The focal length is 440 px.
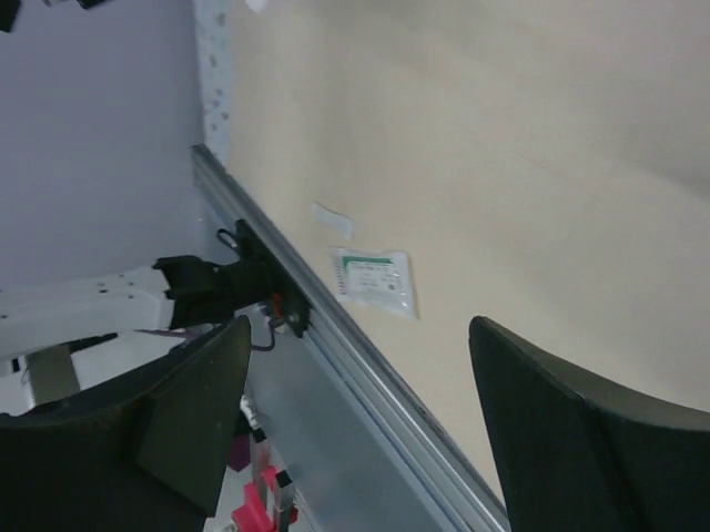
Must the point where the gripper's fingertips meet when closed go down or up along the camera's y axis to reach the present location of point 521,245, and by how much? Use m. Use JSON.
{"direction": "up", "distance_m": 0.034}

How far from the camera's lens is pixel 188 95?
676mm

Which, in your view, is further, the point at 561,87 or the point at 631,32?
the point at 561,87

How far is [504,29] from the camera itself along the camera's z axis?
22.6 centimetres

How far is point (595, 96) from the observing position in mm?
200

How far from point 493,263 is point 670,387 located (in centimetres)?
11.5

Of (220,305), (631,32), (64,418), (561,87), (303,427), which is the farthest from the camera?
(303,427)

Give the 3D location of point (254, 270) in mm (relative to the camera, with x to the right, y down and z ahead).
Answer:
(-144, -3, 575)

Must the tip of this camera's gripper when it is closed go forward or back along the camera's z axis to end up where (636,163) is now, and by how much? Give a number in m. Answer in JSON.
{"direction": "forward", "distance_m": 0.045}

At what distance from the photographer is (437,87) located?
27.4 cm

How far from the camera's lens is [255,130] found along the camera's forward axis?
0.518 metres

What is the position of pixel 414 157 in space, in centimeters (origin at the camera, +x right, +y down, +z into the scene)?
(3.6, -8.2, 31.2)

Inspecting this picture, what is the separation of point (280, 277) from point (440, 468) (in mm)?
301

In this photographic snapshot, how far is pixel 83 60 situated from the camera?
56.9 centimetres

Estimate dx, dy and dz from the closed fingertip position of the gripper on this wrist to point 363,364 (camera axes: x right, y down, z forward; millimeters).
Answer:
(1, 82, 329)

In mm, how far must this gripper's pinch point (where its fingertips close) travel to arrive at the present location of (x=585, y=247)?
144

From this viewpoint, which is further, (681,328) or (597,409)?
(681,328)

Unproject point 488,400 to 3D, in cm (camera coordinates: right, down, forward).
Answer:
(3.7, 3.8, 12.8)

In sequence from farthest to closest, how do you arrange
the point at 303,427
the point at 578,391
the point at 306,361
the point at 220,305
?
the point at 303,427
the point at 306,361
the point at 220,305
the point at 578,391

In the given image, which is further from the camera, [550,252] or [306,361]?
[306,361]

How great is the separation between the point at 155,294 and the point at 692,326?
0.477 meters

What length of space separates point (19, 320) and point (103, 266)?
0.416 metres

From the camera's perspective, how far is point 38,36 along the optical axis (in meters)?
0.528

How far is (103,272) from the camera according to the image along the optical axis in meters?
0.789

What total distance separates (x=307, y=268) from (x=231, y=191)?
0.216 m

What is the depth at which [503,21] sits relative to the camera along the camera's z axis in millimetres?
226

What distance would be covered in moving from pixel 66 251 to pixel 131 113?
10.34 inches
